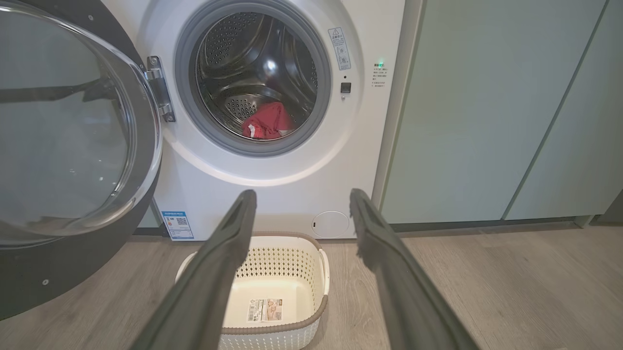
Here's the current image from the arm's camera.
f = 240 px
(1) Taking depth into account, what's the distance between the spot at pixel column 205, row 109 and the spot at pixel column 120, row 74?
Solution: roughly 214 mm
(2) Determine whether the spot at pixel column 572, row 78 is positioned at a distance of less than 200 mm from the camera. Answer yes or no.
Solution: no
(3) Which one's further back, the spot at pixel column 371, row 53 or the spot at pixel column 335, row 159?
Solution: the spot at pixel column 335, row 159
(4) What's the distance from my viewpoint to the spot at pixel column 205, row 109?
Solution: roughly 571 mm
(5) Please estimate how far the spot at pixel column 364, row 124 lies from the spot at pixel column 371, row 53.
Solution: roughly 154 mm
